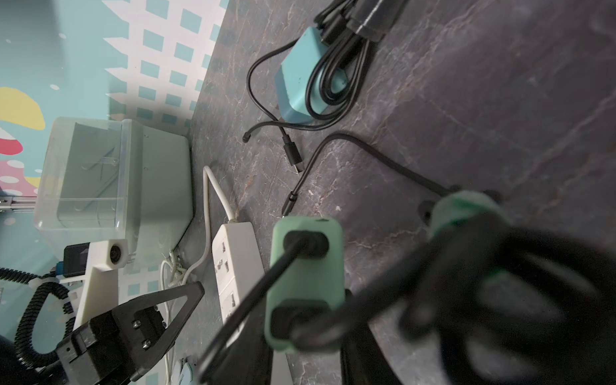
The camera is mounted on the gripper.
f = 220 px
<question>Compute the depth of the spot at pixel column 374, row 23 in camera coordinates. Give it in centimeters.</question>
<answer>11.2 cm from the camera.</answer>
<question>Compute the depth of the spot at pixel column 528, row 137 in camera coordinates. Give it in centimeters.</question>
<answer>8.2 cm from the camera.</answer>
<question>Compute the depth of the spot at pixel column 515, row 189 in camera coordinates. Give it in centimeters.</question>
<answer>8.4 cm from the camera.</answer>
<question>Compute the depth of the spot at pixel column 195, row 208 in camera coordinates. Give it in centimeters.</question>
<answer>44.7 cm from the camera.</answer>
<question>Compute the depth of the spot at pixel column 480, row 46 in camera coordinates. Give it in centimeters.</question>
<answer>9.3 cm from the camera.</answer>
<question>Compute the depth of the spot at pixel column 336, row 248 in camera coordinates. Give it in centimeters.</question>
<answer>8.4 cm from the camera.</answer>
